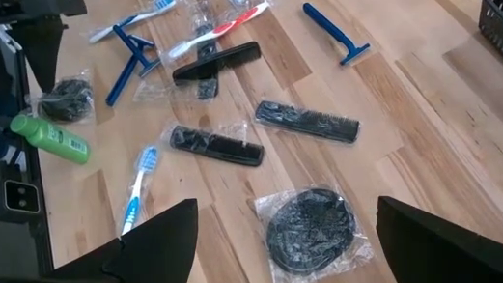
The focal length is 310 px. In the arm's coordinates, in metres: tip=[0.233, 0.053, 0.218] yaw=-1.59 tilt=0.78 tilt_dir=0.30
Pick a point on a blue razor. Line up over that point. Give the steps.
Blue razor: pixel (336, 34)
Going straight down, the gripper lands at: (339, 251)
Gap right in the picture ≈ 0.018 m
Gap up in the picture ≈ 0.262 m
Picture right, in the arm's axes = (cos(yaw), sin(yaw)) = (cos(-1.59), sin(-1.59)) = (-0.019, -1.000)
Picture up, in the arm's axes = (-sin(yaw), cos(yaw)) = (1.000, -0.019)
Move = gap right * picture right + gap up * picture up = 0.018 * (-0.019, -1.000) + 0.262 * (1.000, -0.019) = (0.262, -0.023) m
Target = tip + move = (0.233, 0.053) + (0.262, -0.023) = (0.495, 0.030) m
Length of the move = sqrt(0.262^2 + (-0.023)^2) = 0.263 m
Lined up before the move (within 0.02 m)? 0.263 >= 0.02, so no
